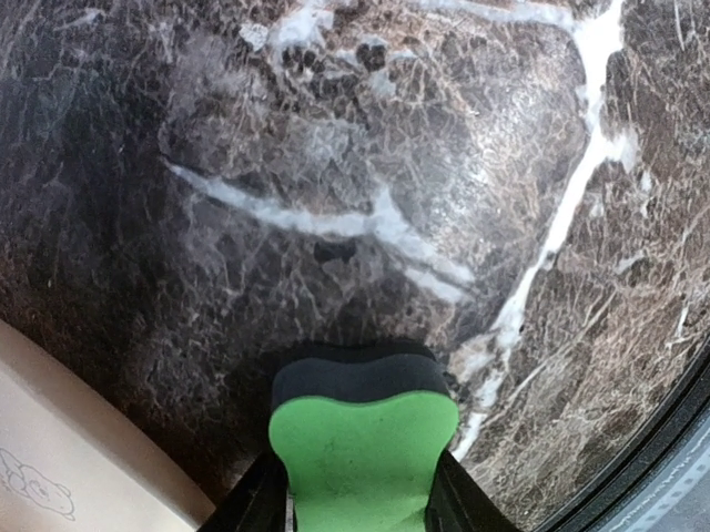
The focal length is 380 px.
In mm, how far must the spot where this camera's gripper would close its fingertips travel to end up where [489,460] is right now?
47

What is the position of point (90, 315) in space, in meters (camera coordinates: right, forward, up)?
(-0.064, 0.081, -0.012)

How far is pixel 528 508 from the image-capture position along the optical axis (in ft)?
0.395

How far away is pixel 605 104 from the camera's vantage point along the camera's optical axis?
0.227 feet

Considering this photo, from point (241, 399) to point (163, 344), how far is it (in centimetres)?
2.4

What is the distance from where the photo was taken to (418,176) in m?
0.074

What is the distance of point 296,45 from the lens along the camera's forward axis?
0.209 feet

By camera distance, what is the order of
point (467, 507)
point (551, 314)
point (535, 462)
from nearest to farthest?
point (467, 507)
point (551, 314)
point (535, 462)

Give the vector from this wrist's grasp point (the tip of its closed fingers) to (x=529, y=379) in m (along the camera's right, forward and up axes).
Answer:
(0.049, 0.002, 0.023)

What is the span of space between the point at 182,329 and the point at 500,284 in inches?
2.96

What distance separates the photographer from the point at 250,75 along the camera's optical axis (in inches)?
2.57

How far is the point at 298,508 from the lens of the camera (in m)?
0.079

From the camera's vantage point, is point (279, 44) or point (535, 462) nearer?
point (279, 44)

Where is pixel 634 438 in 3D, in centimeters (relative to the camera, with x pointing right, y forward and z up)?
(11.7, 11.2, -7.0)

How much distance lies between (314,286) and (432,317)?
28 millimetres

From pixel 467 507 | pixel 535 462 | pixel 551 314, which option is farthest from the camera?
pixel 535 462

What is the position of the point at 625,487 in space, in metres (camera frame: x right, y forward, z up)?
(0.134, 0.126, -0.106)

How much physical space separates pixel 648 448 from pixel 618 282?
0.329 feet

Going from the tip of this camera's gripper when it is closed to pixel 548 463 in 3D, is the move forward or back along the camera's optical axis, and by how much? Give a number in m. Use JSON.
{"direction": "forward", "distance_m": 0.018}

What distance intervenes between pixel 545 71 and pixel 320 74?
0.048m

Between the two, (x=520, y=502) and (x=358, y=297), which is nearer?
(x=358, y=297)

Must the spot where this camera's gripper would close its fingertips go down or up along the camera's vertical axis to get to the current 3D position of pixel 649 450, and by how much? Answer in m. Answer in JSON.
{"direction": "down", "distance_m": 0.028}

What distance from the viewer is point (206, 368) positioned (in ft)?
0.286

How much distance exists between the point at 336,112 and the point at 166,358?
0.070 meters

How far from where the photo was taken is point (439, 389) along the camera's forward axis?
0.072 m

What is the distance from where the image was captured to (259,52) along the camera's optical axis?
2.51 inches
